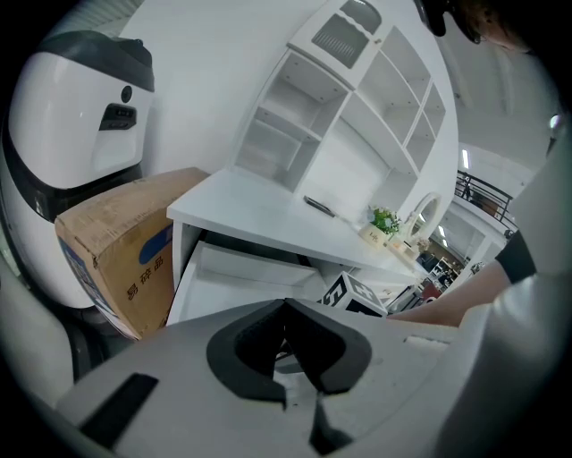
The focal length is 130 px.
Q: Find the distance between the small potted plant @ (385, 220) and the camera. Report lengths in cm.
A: 48.1
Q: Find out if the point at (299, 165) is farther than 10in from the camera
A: yes
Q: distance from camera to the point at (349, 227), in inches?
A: 23.9
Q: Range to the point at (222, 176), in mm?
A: 349
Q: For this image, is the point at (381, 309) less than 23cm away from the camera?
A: yes
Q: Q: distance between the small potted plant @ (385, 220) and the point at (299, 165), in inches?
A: 17.3
